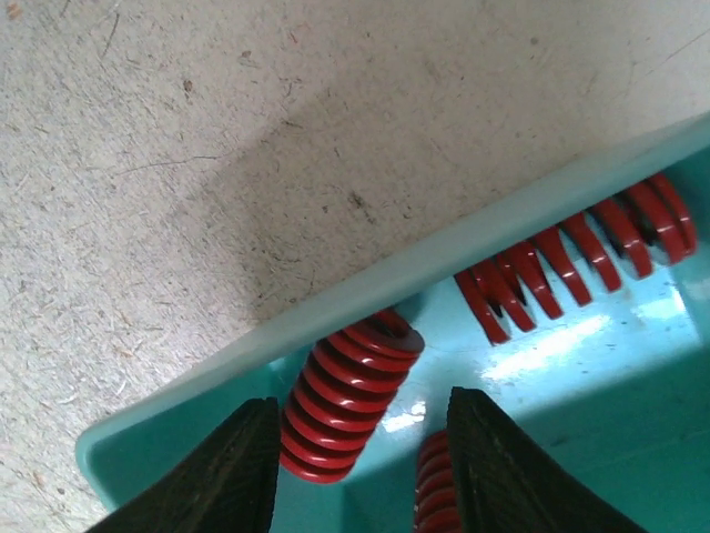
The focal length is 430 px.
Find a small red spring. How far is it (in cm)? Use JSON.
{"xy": [356, 369], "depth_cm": 11.7}
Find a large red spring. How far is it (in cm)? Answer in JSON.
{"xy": [645, 221], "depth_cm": 9.4}
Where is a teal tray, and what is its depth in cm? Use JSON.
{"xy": [607, 382], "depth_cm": 13.2}
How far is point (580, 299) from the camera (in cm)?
10.3
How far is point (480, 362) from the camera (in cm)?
13.9
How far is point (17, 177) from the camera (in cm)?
15.7
